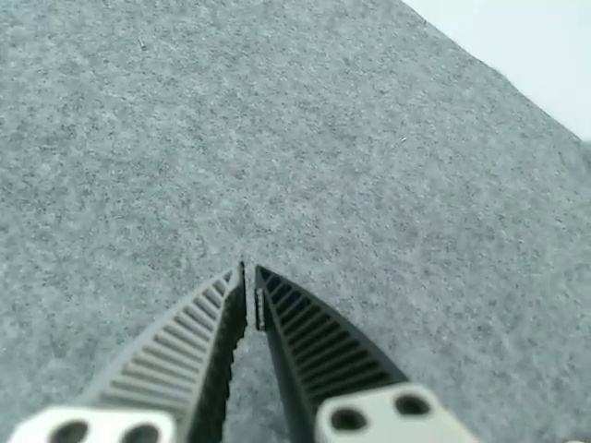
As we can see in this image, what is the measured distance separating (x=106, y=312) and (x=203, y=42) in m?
0.142

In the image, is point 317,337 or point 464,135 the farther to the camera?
point 464,135

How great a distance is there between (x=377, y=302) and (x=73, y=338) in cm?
13.0

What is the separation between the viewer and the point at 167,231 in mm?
183

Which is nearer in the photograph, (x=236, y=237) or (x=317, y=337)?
(x=317, y=337)

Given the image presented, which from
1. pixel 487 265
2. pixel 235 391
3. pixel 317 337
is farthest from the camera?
pixel 487 265

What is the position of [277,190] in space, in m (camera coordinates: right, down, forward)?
(-0.006, -0.012, 0.206)

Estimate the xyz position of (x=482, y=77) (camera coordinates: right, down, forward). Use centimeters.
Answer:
(12.4, -8.9, 27.2)

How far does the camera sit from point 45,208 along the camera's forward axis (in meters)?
0.171

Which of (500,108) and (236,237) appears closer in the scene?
(236,237)

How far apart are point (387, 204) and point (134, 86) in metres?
0.139

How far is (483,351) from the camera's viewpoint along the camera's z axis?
21.0cm

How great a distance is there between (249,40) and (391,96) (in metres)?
0.087

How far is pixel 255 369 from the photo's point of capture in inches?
6.70

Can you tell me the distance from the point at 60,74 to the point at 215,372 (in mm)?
166

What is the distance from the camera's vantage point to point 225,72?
219 millimetres

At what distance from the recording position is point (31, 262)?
0.535ft

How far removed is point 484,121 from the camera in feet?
0.855

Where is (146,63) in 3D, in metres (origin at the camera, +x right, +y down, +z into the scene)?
(-0.070, -0.075, 0.207)

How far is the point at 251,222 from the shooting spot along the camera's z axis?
19.6 centimetres

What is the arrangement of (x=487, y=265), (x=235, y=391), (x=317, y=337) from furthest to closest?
(x=487, y=265) → (x=235, y=391) → (x=317, y=337)

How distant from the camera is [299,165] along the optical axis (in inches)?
8.43

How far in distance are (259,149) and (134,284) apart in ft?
0.285
